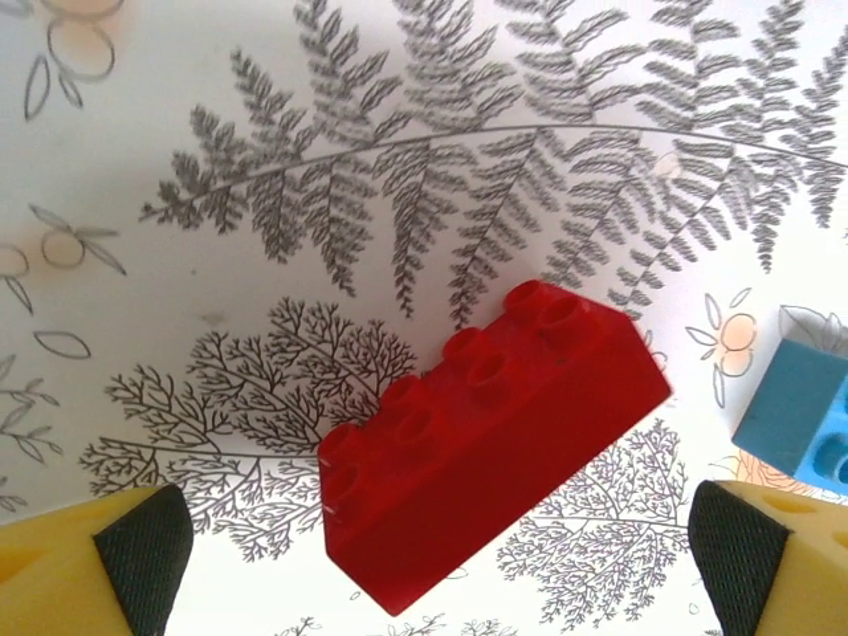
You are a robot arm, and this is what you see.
If the robot grabbed the blue brick at (x=803, y=418) when it meant to grab the red brick at (x=497, y=443), did it err to the left or right?
Options: right | left
Answer:
right
If the blue brick at (x=803, y=418) slid into the red brick at (x=497, y=443), which way would the red brick at (x=497, y=443) get knocked from the camera's view, right or left?
Options: left | right
Answer:
left
